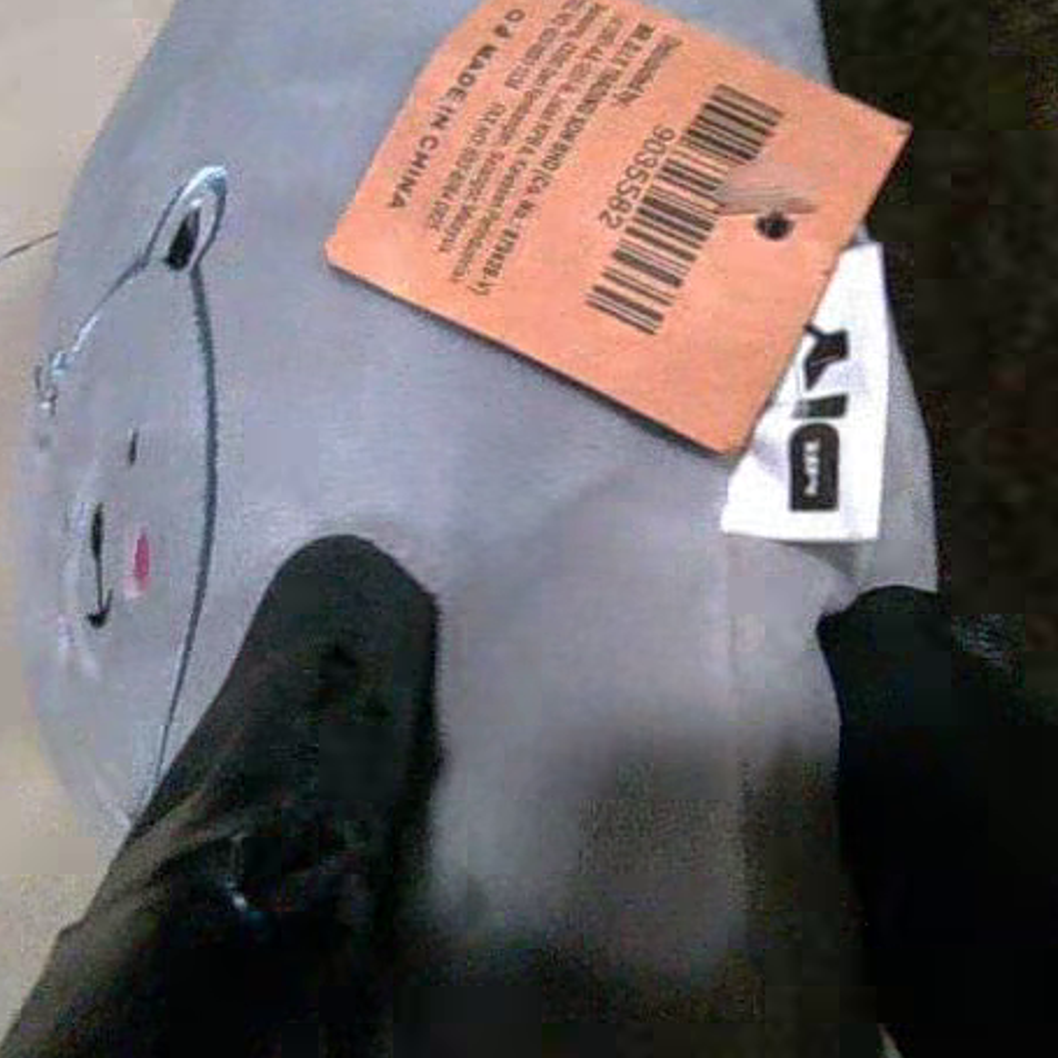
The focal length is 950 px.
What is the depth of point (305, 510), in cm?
10.8
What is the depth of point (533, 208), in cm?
10.1
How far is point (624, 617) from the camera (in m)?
0.087
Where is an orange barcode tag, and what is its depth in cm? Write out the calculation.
Pixel: (605, 189)
Edges: (412, 93), (821, 293)
Size in the image = sqrt((821 - 412)**2 + (293 - 93)**2) = 455 px
Real size ~ 5.1 cm
Distance = focal length * real size / size in the image = 950 * 5.1 / 455 = 10.6 cm
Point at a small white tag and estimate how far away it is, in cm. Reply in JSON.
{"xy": [808, 480], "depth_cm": 9.3}
